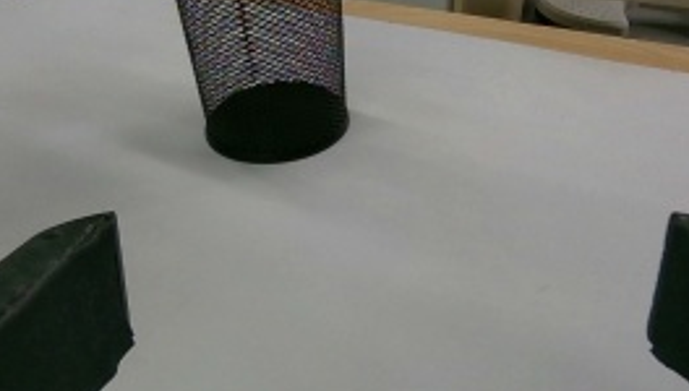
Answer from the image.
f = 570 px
Let me know the depth of the cup at 272,53. Answer in inches.
~10.5 inches.
Quick one: depth of the spot at pixel 565,48? Answer in inches.
~16.8 inches.
What's the distance from my viewpoint to the spot at pixel 653,139? Answer in inches.
~11.7 inches.
how far apart the spot at pixel 643,275 and the cup at 272,53
Answer in inches.
~7.2 inches.
camera to the spot at pixel 223,29 distance pls
Answer in inches.
~10.1 inches.
what is distance of the spot at pixel 643,275 to the camera
Answer in inches.
~8.7 inches.
How far off is the spot at pixel 233,118 from whoever took this picture? Answer in inches.
~11.4 inches.
